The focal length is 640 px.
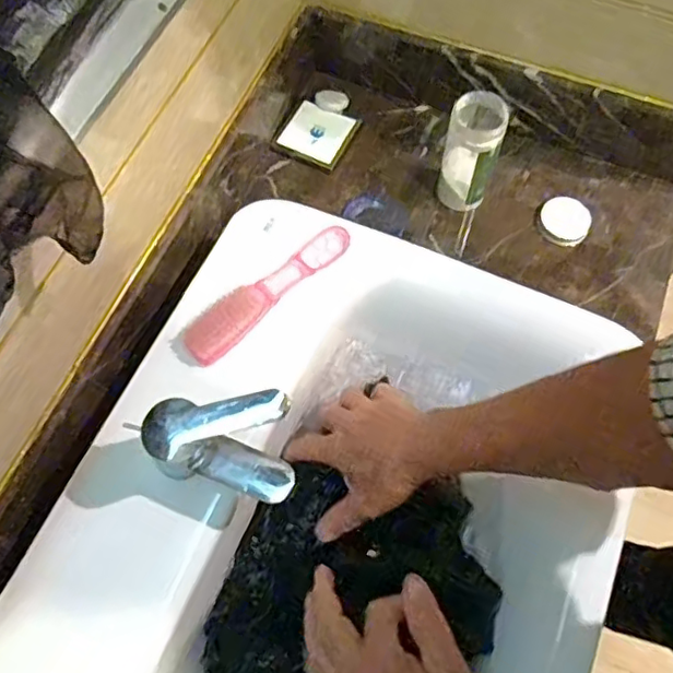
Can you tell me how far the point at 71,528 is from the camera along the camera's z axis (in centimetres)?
57.0

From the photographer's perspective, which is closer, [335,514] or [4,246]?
[4,246]

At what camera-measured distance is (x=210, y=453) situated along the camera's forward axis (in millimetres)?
522

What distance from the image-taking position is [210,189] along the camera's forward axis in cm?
69.6

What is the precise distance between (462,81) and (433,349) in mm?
349

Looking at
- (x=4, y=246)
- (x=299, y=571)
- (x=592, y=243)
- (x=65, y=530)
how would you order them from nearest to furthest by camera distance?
(x=4, y=246), (x=65, y=530), (x=299, y=571), (x=592, y=243)

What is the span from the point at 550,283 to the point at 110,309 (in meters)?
0.49

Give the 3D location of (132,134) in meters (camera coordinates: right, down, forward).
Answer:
(-0.184, -0.182, 0.568)

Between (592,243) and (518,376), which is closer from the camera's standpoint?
(518,376)

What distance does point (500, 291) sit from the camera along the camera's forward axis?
64.3 cm

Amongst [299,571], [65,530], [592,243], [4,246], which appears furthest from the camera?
[592,243]

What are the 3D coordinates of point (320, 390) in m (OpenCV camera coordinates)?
(-0.017, 0.055, 0.683)

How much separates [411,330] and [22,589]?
41.8 centimetres

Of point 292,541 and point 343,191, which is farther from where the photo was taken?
point 343,191

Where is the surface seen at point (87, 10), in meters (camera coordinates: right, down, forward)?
(-0.160, -0.210, 0.398)

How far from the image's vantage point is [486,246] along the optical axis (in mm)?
776

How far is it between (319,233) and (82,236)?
0.27 metres

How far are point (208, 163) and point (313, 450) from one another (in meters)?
0.33

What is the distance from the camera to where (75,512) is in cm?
57.1

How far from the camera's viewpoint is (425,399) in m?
0.67

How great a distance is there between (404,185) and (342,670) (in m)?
0.53

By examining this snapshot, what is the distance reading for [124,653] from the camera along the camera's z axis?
56.8 cm

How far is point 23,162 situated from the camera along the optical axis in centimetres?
38.9
